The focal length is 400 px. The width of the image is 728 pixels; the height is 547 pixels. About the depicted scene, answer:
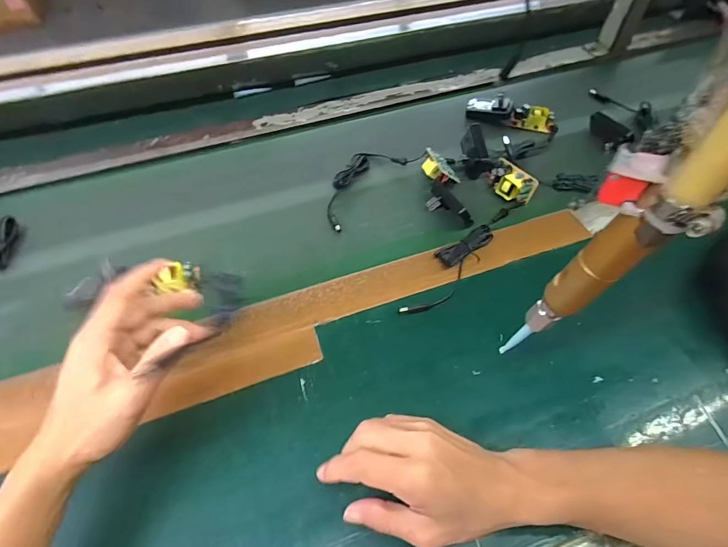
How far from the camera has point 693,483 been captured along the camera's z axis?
275 millimetres

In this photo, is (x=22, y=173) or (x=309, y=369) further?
(x=22, y=173)

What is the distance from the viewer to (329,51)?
27.55 inches

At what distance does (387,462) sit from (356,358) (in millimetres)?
135

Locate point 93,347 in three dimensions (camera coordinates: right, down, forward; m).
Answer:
(-0.190, 0.052, 0.282)

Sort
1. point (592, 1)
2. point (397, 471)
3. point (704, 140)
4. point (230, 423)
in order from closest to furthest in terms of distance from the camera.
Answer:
point (704, 140), point (397, 471), point (230, 423), point (592, 1)

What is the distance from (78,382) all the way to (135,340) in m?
0.06

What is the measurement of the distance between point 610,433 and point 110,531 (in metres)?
0.43

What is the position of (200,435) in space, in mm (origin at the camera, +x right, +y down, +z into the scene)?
(-149, 148, 365)

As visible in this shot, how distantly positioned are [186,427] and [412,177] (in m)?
0.41

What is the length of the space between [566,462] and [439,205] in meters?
0.32

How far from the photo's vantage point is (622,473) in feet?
0.95

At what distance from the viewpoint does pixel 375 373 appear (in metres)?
0.40

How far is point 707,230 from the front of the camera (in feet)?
0.49

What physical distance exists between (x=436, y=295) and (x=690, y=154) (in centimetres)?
30.6

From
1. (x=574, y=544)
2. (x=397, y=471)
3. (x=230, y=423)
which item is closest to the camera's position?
(x=397, y=471)

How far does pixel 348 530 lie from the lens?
0.32 metres

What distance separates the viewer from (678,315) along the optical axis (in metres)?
0.44

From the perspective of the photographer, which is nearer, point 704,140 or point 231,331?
point 704,140

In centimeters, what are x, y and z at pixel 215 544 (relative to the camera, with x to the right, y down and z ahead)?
(-11.7, 21.4, 31.7)

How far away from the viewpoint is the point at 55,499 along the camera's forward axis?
261mm

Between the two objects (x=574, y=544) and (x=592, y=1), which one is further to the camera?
(x=592, y=1)

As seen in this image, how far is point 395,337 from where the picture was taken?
420 millimetres
